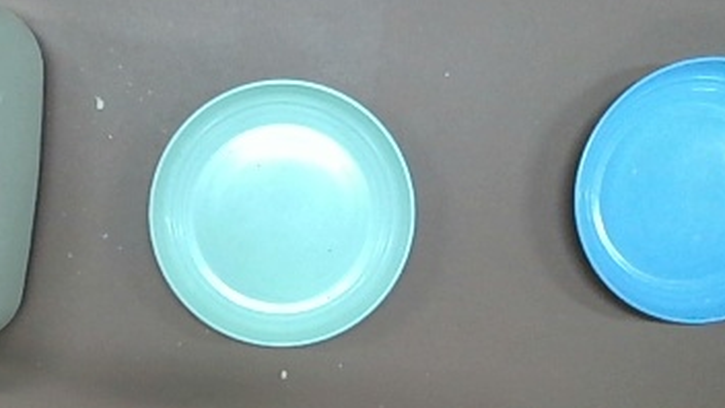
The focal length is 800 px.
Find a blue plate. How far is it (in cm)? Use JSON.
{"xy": [705, 182], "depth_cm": 60.9}
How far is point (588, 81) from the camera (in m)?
0.60
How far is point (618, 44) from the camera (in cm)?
60.0
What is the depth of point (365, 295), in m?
0.61
